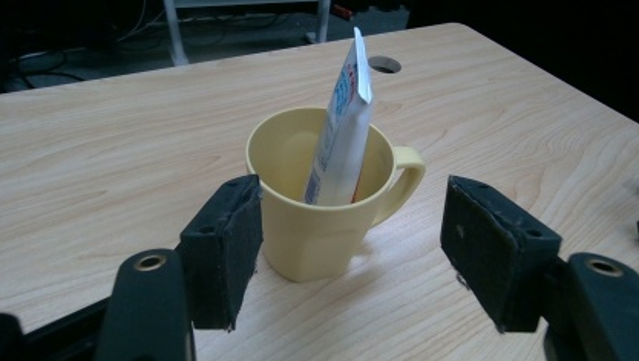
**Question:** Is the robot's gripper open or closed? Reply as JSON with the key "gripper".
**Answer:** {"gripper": "open"}

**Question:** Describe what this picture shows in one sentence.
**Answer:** A robot gripper with two black fingers is positioned around a pale yellow mug holding a white tube on a light wooden table.

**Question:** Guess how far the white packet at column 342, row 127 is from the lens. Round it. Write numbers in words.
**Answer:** fifteen centimetres

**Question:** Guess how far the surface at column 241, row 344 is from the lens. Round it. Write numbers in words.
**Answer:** twenty-one centimetres

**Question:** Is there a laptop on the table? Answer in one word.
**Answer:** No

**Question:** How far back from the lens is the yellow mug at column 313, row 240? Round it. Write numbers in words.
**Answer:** nineteen centimetres

